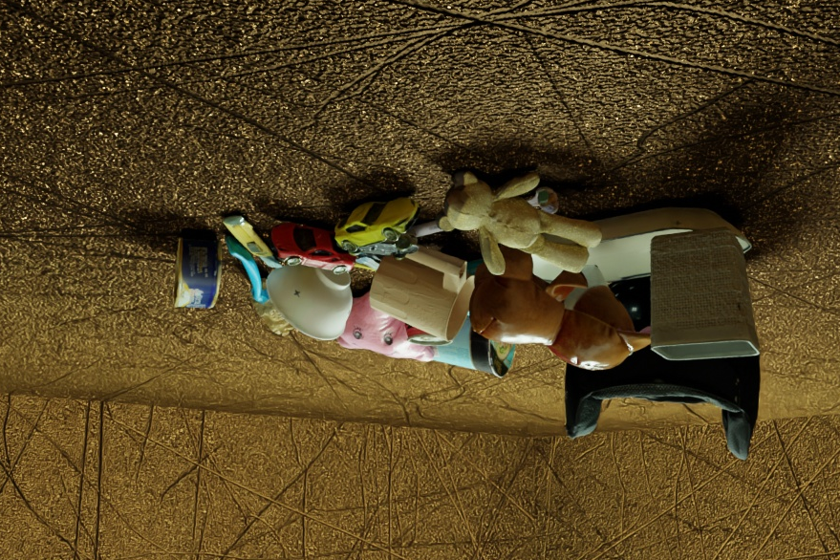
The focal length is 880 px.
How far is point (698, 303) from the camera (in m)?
0.819
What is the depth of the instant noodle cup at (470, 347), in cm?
135.8
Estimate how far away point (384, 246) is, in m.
0.945
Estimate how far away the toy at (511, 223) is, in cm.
83.2
